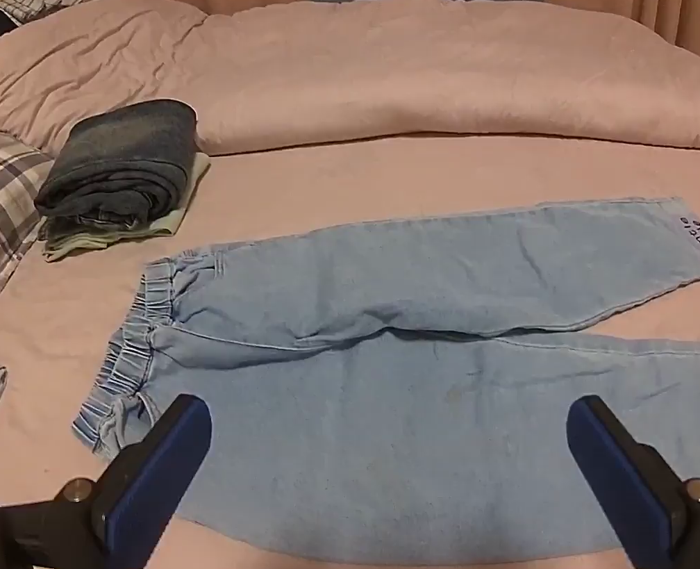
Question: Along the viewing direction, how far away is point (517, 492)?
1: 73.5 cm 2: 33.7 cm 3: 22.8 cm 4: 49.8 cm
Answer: 3: 22.8 cm

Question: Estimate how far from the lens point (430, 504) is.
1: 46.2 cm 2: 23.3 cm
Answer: 2: 23.3 cm

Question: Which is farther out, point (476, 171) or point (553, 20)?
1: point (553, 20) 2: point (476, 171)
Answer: 1: point (553, 20)

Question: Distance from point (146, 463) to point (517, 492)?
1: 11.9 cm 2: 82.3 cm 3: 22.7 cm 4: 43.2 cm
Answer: 3: 22.7 cm

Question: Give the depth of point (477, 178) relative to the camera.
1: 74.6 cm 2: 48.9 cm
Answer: 2: 48.9 cm

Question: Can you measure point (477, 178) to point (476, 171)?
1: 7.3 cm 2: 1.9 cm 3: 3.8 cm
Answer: 2: 1.9 cm

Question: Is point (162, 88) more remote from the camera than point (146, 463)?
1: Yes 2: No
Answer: 1: Yes

